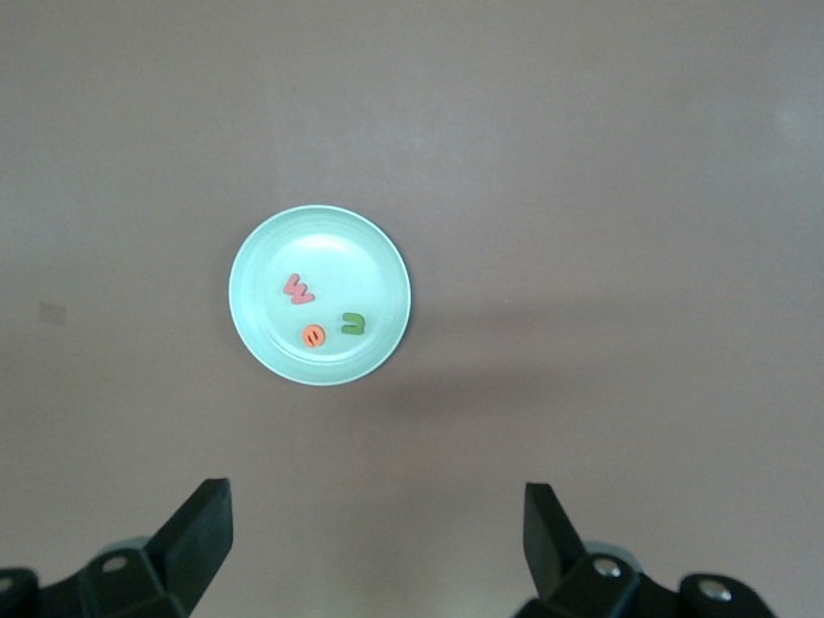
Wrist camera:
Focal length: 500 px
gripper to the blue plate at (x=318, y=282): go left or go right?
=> left
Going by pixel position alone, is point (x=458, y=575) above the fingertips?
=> no
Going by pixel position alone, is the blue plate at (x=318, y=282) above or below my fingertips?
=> above
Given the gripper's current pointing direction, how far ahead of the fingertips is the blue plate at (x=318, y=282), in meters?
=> 0.405
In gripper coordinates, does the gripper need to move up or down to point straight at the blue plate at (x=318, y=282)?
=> up
